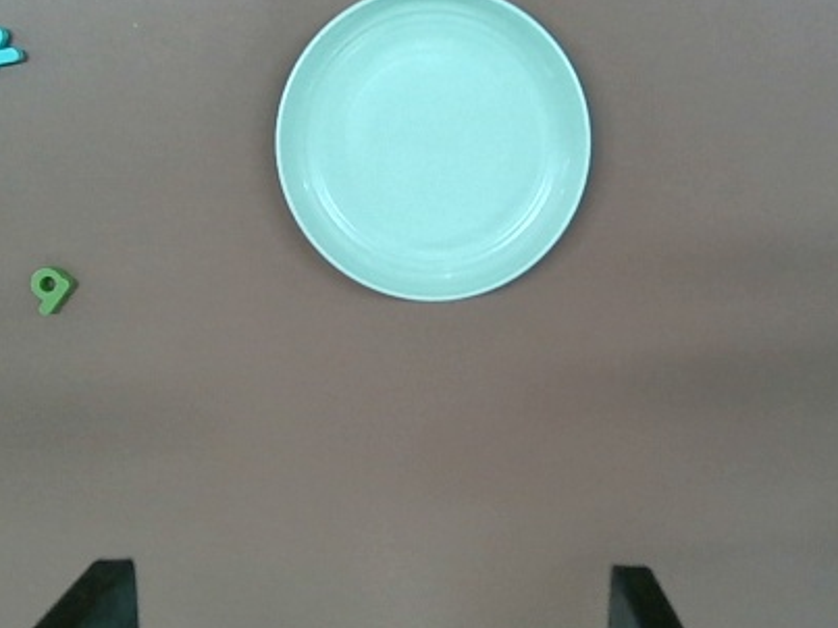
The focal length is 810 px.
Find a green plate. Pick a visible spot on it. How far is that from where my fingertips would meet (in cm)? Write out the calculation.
Where the fingertips would meet: pixel (380, 583), depth ≈ 16.4 cm
Green plate: pixel (435, 119), depth ≈ 52.5 cm
Ahead = object depth - fingertip depth = 52.5 - 16.4 = 36.1 cm
Right of the fingertips ≈ 1.2 cm
Down from the fingertips ≈ -17.1 cm
Straight-line distance = √(ahead² + right² + down²) = √(36.1² + 1.2² + (-17.1)²) = 40.0 cm
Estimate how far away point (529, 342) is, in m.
0.569
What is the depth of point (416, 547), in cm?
61.4
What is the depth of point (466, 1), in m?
0.489
